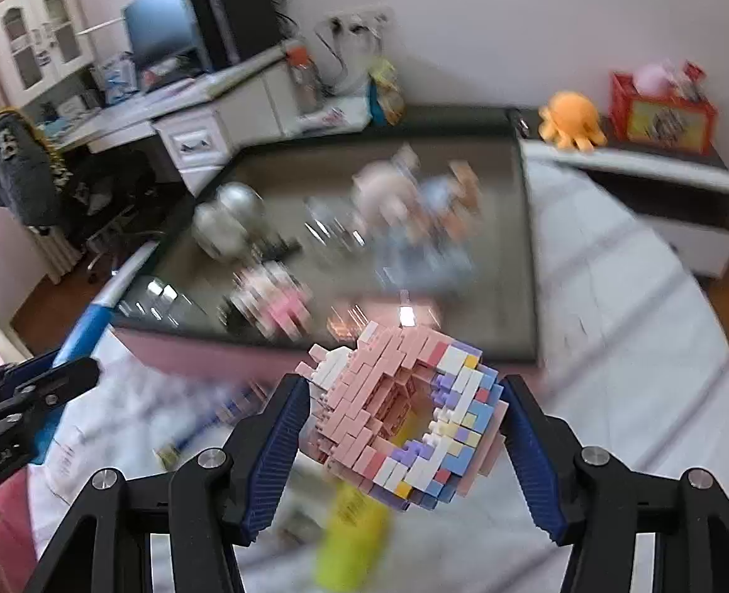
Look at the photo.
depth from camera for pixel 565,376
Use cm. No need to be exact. ~19 cm
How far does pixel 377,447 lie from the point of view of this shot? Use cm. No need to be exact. ~9 cm
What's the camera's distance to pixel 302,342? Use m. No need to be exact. ~0.18 m
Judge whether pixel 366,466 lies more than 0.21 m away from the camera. No
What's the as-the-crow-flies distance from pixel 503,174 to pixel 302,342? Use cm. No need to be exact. ~25 cm
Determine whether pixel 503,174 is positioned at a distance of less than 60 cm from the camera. Yes
